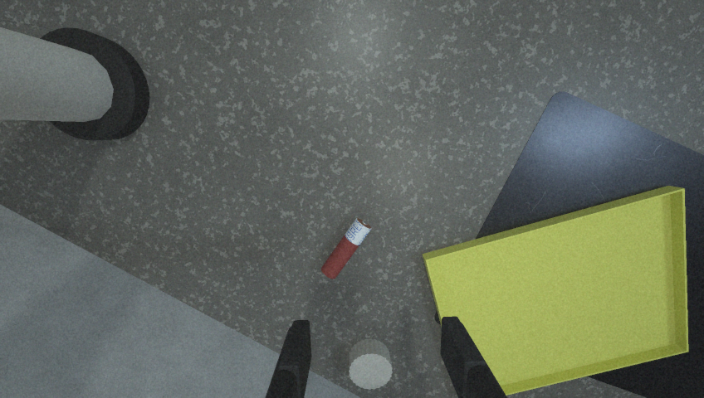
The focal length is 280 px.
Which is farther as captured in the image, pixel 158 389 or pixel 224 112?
pixel 158 389

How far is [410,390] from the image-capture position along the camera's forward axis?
334mm

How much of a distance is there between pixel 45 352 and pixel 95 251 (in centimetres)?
30.6

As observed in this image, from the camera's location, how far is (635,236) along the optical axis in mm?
285

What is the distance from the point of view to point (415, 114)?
259 mm

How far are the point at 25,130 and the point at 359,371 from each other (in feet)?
1.33

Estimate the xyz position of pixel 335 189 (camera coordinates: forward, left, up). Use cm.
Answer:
(27.6, 1.6, 0.9)

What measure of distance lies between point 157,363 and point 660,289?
74.3 centimetres

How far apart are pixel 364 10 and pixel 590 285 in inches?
14.12

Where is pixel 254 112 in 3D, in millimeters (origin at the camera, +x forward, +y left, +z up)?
(258, 91, 81)

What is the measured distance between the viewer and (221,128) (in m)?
0.26

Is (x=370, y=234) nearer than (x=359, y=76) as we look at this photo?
No

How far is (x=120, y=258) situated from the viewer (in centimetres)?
29.2

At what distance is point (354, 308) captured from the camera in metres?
0.31

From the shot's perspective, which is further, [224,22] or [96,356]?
[96,356]

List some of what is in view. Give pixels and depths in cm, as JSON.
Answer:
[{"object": "tray", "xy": [572, 290], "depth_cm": 29.9}, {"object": "battery", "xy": [345, 248], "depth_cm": 27.1}, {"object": "cap", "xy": [369, 364], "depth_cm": 29.9}]

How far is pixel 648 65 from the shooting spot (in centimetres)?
25.0

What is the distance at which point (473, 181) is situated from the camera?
27.4 centimetres
